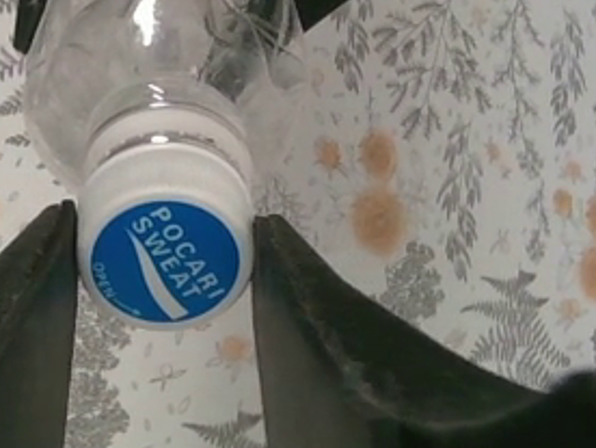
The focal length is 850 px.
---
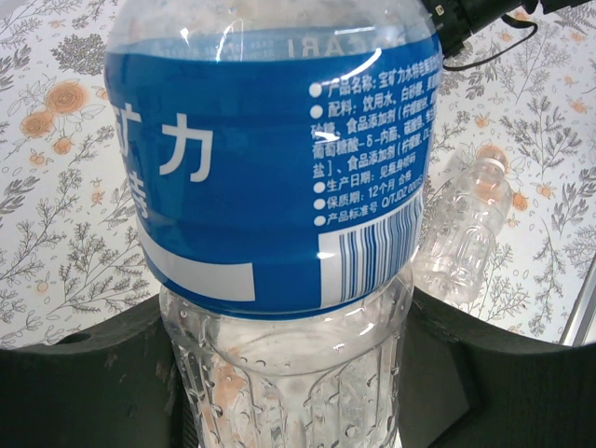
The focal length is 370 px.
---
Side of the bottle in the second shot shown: right.
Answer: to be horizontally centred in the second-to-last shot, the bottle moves right.
